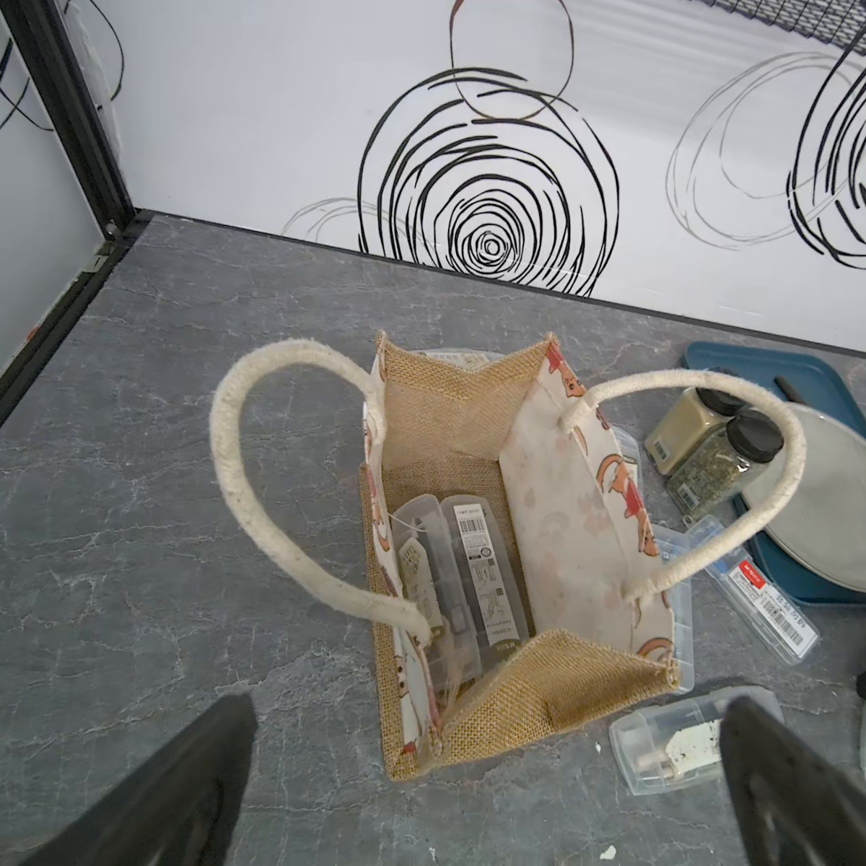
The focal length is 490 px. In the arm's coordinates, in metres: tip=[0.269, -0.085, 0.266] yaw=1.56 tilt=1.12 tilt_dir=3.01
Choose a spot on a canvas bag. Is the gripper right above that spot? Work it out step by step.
Canvas bag: at (503, 431)
Going straight down, the gripper lands at: (392, 786)
Error right in the picture ≈ 0.060 m
Error up in the picture ≈ 0.220 m
Picture right, in the arm's axes = (cos(yaw), sin(yaw)) = (cos(1.56), sin(1.56)) = (0.011, 1.000)
Picture up, in the arm's axes = (-sin(yaw), cos(yaw)) = (-1.000, 0.011)
Move = error right × picture right + error up × picture up = 0.060 × (0.011, 1.000) + 0.220 × (-1.000, 0.011) = (-0.219, 0.062) m
New position = tip + move = (0.269, -0.085) + (-0.219, 0.062) = (0.050, -0.023) m
Length of the move = √((-0.219)² + 0.062²) = 0.228 m
Lined up (within 0.02 m)? 0.228 ≥ 0.02, so no
